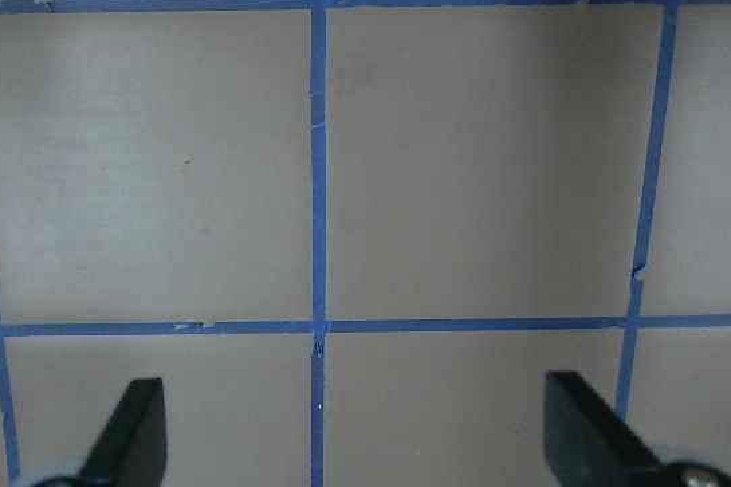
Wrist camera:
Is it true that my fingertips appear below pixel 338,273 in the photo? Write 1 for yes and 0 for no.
1.
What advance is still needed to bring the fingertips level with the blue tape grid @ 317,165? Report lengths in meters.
The axial distance from the jaws to the blue tape grid @ 317,165 is 0.285 meters.
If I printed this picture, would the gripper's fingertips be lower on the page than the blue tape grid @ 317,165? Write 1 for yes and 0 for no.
1.
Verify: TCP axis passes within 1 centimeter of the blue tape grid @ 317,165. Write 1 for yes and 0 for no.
0
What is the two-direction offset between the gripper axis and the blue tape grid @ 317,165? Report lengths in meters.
To line the gripper up with the blue tape grid @ 317,165 in its own frame, it should move 0.004 meters to the left and 0.026 meters up.
